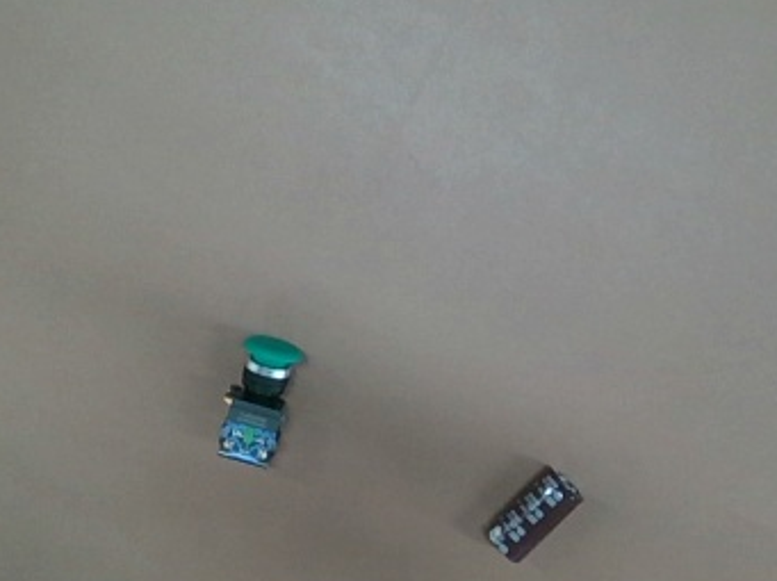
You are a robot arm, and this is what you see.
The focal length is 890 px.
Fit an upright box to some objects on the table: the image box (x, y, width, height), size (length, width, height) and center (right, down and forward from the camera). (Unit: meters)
1. metal device with green light: [219, 335, 86, 132], [0.080, 0.038, 0.032], [-0.081, 0.070, 0.568] m
2. black terminal block: [488, 467, 95, 96], [0.064, 0.028, 0.028], [0.093, 0.143, 0.571] m

